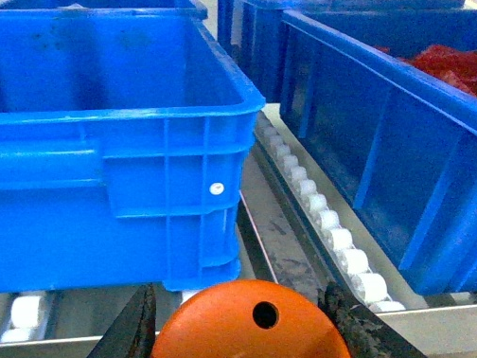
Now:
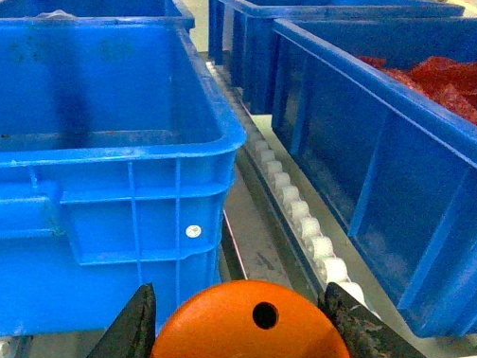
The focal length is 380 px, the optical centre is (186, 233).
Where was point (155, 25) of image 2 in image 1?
[170, 15]
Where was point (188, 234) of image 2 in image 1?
[212, 191]
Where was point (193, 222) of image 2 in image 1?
[217, 179]
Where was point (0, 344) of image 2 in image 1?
[37, 298]
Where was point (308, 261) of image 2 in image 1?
[316, 232]
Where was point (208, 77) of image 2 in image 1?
[225, 57]
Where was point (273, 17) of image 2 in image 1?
[282, 8]
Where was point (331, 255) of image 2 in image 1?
[337, 226]
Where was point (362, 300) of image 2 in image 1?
[366, 263]
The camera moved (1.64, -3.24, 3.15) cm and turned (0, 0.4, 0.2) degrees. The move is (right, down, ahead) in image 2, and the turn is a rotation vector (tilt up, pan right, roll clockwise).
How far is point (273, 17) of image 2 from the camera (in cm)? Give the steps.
In image 1: (282, 8)
Lens distortion: small
With the camera's turn undone = (282, 8) rotated by (0, -0.4, -0.2) degrees = (278, 8)
Shift in y = 8 - 17 = -9 px, too small to triangulate
Depth: about 56.7 cm
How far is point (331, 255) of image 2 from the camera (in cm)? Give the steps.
In image 1: (337, 226)
Lens distortion: small
With the camera's turn undone = (337, 226) rotated by (0, -0.4, -0.2) degrees = (334, 225)
Shift in y = 225 - 255 = -30 px
Pixels from centre = 225 - 233 = -8 px
Depth = (focal length * move down - pixels from centre * move ahead) / shift = (380 * (-3.24) - (-8) * 3.15) / (-30) = (-1231.2 - (-25.2)) / (-30) = -1206 / (-30) = 40.2 cm
